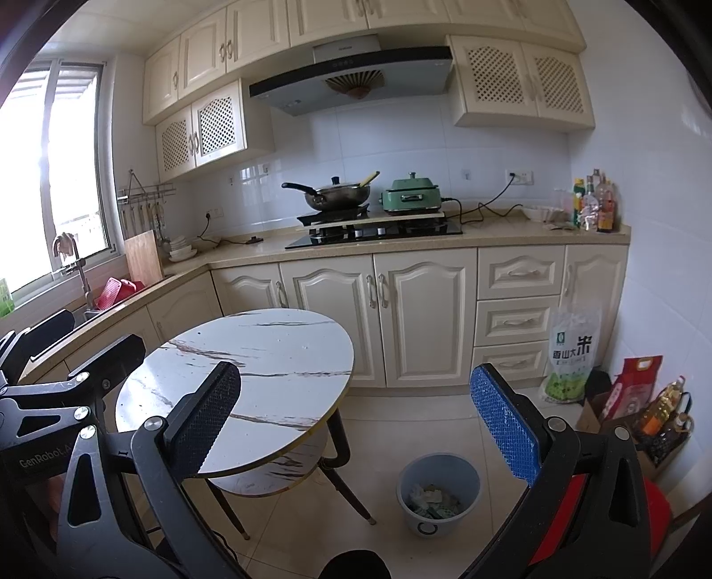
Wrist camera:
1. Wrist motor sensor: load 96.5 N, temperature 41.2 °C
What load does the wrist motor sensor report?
96.5 N
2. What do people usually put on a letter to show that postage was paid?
A stamp
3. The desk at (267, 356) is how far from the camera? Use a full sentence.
The z-distance from the camera to the desk at (267, 356) is 540 millimeters.
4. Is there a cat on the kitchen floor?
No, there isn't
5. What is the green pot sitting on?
The stove
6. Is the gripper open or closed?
The gripper is open, with its fingers wide apart.
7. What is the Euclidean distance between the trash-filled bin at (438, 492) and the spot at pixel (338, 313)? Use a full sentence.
The trash-filled bin at (438, 492) and the spot at pixel (338, 313) sit about 825 millimeters from each other.
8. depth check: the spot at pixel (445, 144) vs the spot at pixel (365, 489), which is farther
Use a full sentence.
Of the spot at pixel (445, 144) and the spot at pixel (365, 489), the camera is farther from the spot at pixel (445, 144).
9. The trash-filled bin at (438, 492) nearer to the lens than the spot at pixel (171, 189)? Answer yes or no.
Yes
